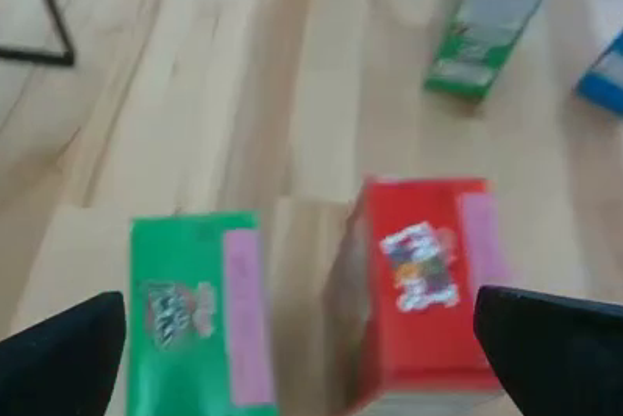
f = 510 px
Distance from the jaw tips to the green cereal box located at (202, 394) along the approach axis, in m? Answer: 0.022 meters
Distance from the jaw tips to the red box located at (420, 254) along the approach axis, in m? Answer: 0.054 meters
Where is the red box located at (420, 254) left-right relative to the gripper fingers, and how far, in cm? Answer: right: 4.4 centimeters
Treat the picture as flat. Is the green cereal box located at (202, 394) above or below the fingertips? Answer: below
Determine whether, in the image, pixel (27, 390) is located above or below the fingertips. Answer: below
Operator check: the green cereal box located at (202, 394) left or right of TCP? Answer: left
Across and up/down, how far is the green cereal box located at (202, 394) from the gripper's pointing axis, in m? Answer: left: 0.025 meters / down: 0.038 meters
